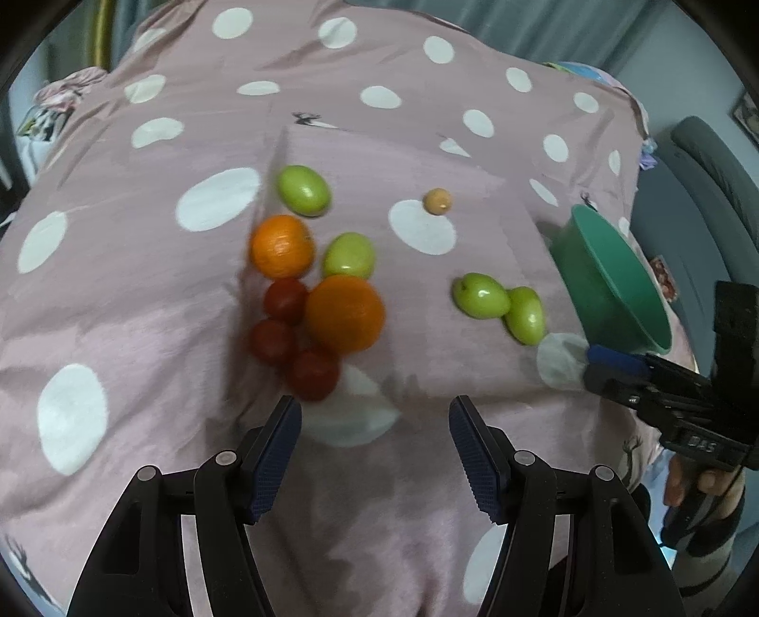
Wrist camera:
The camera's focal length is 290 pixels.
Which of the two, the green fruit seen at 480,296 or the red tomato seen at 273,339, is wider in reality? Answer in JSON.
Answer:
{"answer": "green fruit"}
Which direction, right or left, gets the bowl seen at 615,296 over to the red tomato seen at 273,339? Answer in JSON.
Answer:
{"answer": "left"}
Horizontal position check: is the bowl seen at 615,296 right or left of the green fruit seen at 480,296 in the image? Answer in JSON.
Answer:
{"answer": "right"}
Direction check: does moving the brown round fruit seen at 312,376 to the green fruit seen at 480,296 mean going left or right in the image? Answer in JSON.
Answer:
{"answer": "right"}
